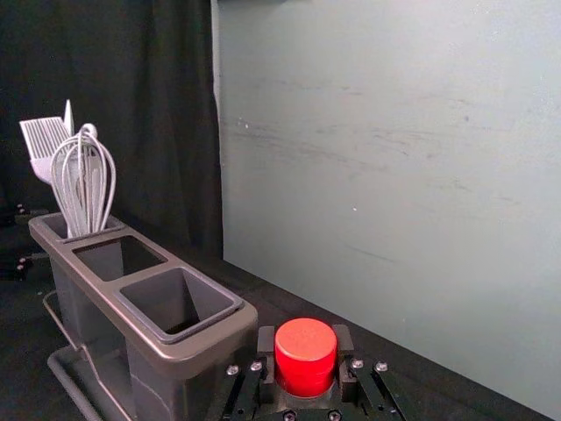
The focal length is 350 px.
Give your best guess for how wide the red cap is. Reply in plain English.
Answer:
The true width of the red cap is 0.023m.
